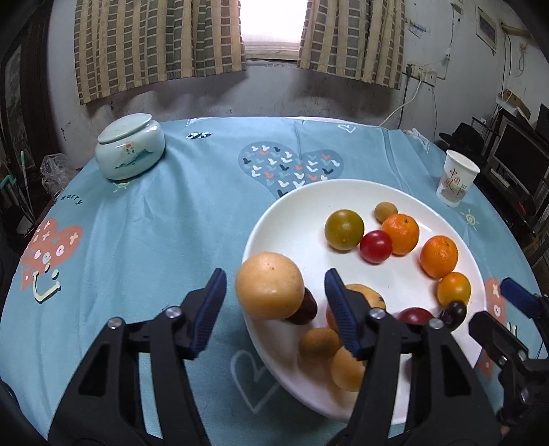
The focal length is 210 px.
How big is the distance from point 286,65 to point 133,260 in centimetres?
90.3

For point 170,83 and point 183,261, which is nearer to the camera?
point 183,261

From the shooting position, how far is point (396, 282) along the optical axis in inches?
6.95

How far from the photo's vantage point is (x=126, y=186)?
0.272m

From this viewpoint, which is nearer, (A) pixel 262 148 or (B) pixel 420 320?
(B) pixel 420 320

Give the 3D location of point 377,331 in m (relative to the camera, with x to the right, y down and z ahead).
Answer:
(0.039, 0.043, 0.064)

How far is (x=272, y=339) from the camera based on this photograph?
0.409 ft

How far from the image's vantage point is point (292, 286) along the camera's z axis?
0.119 m

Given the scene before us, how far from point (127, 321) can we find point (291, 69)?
96.4 centimetres

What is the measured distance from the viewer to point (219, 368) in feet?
0.407

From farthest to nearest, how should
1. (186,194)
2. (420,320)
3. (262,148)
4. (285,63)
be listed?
1. (285,63)
2. (262,148)
3. (186,194)
4. (420,320)

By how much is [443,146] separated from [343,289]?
132.3cm

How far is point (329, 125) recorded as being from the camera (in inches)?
16.77

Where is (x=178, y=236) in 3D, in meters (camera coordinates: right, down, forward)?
(-0.104, 0.021, 0.212)

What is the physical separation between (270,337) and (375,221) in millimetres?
179

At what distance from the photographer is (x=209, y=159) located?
0.316 m

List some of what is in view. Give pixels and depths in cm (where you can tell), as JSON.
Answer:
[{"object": "lidded ceramic jar", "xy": [129, 151], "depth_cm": 25.8}, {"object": "dark plum", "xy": [307, 307], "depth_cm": 13.8}, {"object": "white plate", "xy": [275, 213], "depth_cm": 19.7}, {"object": "blue tablecloth", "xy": [154, 233], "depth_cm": 21.2}, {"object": "tan round fruit", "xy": [270, 290], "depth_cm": 11.5}, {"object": "paper cup", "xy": [456, 184]}]

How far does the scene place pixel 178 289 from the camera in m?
0.169
